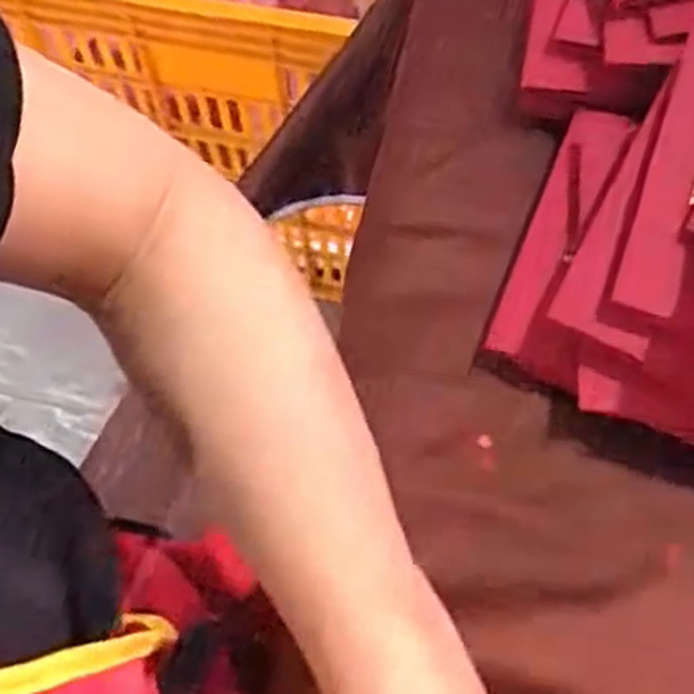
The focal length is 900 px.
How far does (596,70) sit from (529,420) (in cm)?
17.2

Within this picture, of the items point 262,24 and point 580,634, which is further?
point 262,24

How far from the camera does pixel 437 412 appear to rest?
1.229 feet

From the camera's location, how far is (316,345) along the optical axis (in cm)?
29.0

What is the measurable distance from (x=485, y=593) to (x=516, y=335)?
10.1cm

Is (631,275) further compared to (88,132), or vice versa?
(631,275)

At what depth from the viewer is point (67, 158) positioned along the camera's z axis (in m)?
0.253

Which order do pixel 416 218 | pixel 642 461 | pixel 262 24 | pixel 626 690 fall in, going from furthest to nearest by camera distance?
1. pixel 262 24
2. pixel 416 218
3. pixel 642 461
4. pixel 626 690

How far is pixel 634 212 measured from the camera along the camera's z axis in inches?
14.03

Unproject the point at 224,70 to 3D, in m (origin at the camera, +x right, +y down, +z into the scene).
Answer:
(-0.102, -0.230, 0.736)

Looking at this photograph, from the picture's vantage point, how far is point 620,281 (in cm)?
33.8

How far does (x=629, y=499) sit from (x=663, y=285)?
0.279 ft

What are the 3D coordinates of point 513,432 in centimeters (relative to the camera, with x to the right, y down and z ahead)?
(6.8, 3.4, 36.8)

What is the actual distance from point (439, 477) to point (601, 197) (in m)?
0.136

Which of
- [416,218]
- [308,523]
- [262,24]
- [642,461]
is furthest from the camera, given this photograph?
[262,24]

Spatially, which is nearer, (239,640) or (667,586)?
(667,586)

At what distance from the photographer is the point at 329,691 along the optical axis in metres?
0.248

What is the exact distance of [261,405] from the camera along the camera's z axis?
27.2cm

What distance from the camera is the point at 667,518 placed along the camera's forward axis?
0.347 m

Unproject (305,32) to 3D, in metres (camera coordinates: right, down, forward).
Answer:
(-0.032, -0.240, 0.668)

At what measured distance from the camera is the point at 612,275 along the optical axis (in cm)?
34.5

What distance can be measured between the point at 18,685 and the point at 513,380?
0.234 metres

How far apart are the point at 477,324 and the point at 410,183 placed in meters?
0.098
